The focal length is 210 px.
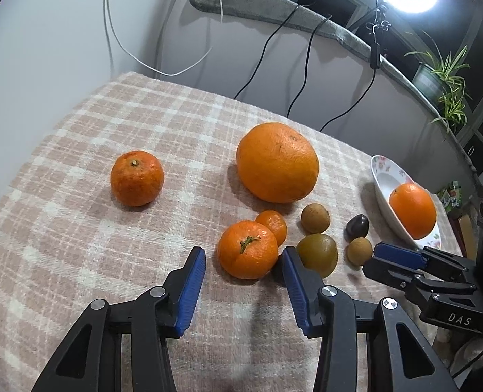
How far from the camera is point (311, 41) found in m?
0.34

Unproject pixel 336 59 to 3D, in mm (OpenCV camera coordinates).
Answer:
(212, -309, 361)

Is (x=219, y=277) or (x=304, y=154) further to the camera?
(x=304, y=154)

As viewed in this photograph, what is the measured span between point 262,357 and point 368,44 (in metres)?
0.58

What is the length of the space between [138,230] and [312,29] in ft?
1.51

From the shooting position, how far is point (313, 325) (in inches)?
2.44

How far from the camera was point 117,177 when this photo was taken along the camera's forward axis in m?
0.12

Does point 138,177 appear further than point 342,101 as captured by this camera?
No

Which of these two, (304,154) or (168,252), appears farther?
(304,154)

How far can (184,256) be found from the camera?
12.6cm

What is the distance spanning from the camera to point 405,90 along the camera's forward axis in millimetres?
377

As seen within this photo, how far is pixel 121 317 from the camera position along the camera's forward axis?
60mm

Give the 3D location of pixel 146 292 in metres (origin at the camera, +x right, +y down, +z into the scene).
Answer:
(-0.040, 0.040, 0.075)

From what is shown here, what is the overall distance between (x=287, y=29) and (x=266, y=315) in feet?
1.56

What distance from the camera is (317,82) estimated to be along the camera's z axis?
0.42m

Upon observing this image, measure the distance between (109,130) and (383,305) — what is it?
24.0cm

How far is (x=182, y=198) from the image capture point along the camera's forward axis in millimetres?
153
